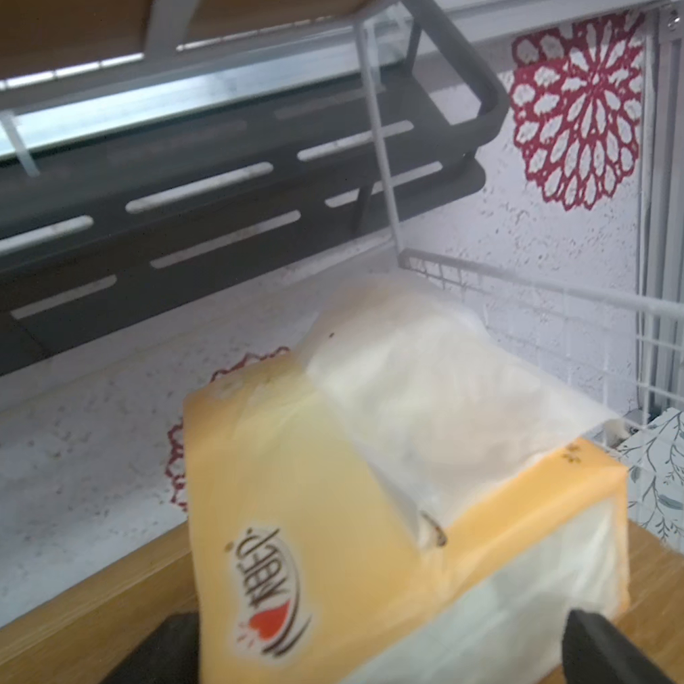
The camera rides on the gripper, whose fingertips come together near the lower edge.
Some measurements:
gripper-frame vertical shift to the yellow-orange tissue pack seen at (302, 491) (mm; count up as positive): +14
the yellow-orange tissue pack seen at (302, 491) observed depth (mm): 115
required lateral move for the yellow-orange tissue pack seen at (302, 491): left
